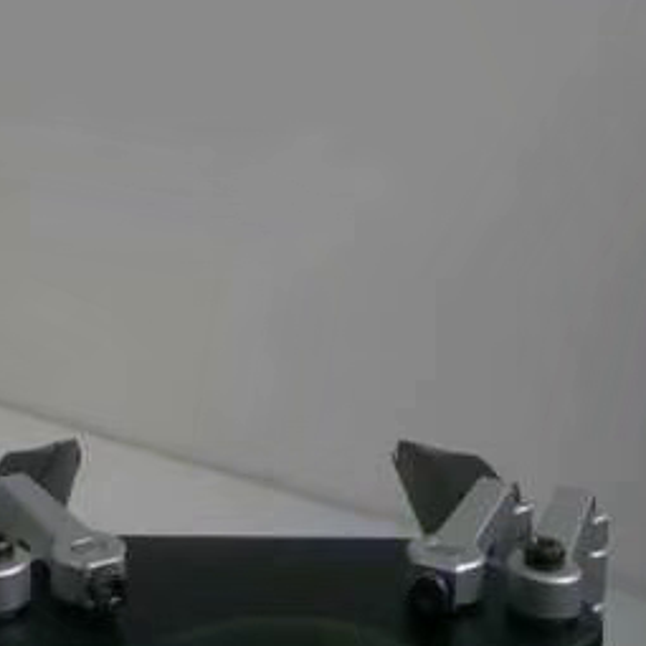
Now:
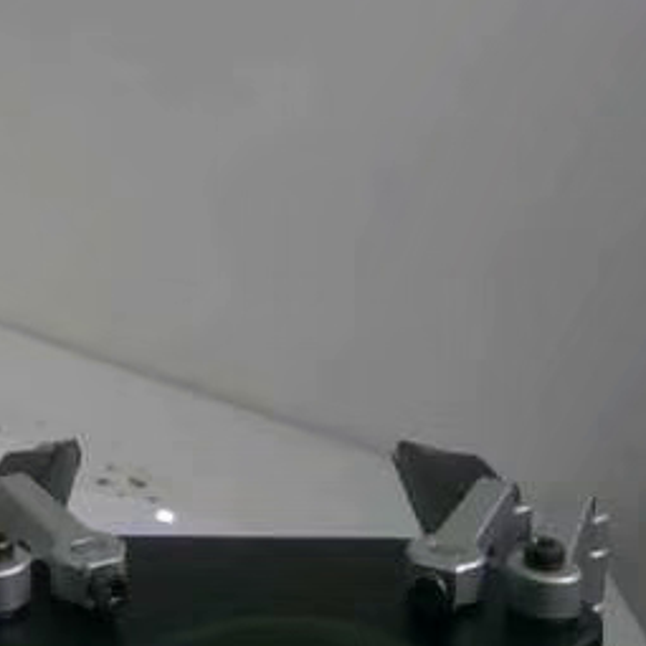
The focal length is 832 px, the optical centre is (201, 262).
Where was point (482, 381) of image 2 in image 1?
[569, 462]
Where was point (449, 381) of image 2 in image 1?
[535, 463]
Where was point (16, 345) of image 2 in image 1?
[95, 450]
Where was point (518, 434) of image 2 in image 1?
[610, 514]
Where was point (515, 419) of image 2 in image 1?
[606, 499]
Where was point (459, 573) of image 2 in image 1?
on the gripper
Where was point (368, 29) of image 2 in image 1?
[428, 119]
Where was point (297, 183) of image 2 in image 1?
[366, 274]
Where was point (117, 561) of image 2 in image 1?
on the gripper
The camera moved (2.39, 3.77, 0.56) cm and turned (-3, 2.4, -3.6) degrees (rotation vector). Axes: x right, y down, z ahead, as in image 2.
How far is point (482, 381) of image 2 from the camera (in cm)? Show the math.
In image 1: (569, 462)
Lens distortion: small
Without the rotation = (569, 462) rotated by (3, -2.4, 3.6) degrees = (513, 434)
Disparity in y = 434 - 381 = 53 px
Pixels from centre = 434 - 262 = 172 px
Depth = (focal length * move down - pixels from centre * move ahead) / disparity = (832 * 3.77 - 172 * 0.56) / 53 = (3136.64 - 96.32) / 53 = 3040.32 / 53 = 57.4 cm
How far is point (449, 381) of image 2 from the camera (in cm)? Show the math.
In image 1: (535, 463)
Lens distortion: small
Without the rotation = (535, 463) rotated by (3, -2.4, 3.6) degrees = (480, 434)
Disparity in y = 434 - 381 = 53 px
Pixels from centre = 434 - 262 = 172 px
Depth = (focal length * move down - pixels from centre * move ahead) / disparity = (832 * 3.77 - 172 * 0.56) / 53 = (3136.64 - 96.32) / 53 = 3040.32 / 53 = 57.4 cm
